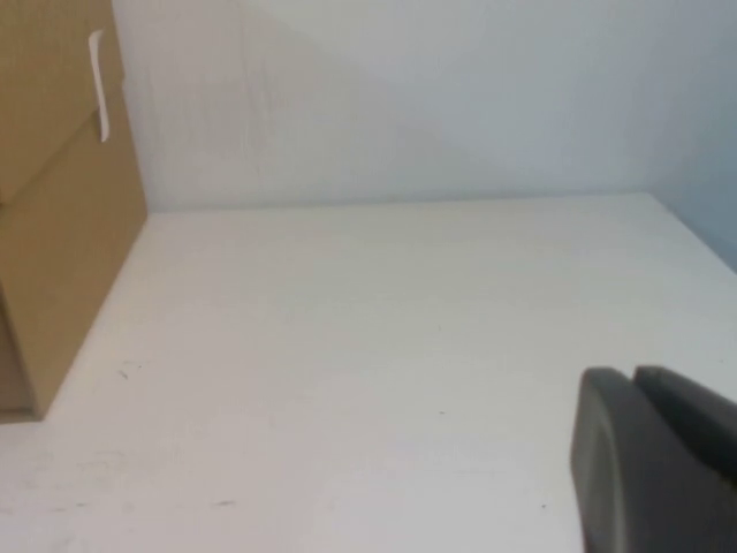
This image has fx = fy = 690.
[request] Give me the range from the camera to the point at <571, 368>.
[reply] Close to 0.463 metres.
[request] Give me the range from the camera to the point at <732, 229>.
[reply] Close to 0.770 metres.
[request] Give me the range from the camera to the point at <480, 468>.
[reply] Close to 0.382 metres.
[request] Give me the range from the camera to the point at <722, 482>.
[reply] Close to 0.068 metres.
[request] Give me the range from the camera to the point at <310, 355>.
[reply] Close to 0.489 metres.
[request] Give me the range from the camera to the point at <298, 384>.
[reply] Close to 0.459 metres.
